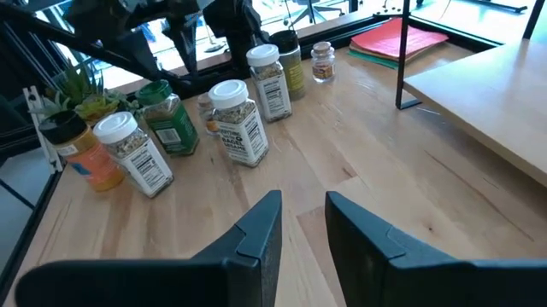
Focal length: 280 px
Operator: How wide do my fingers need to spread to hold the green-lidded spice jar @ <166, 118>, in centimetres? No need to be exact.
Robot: About 5 cm, judging by the image.
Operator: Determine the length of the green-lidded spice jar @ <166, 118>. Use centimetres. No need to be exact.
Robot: That's around 11 cm.
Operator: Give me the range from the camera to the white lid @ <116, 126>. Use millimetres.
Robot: About 304 mm.
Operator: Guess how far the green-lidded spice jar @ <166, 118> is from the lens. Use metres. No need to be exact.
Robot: Somewhere near 0.37 m.
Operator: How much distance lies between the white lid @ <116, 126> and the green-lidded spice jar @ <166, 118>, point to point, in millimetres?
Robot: That's roughly 74 mm.
